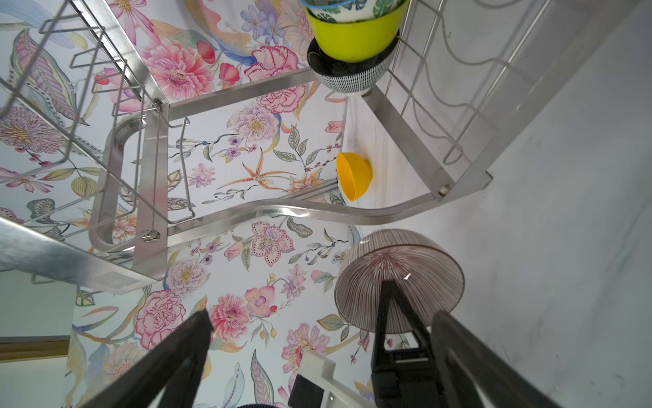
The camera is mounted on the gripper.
the spot at pixel (89, 287) distance from viewpoint = 15.6 cm.
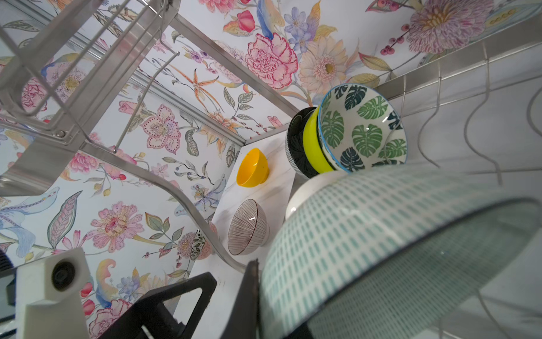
the spot at pixel (69, 289) distance from viewpoint = 15.1 cm.
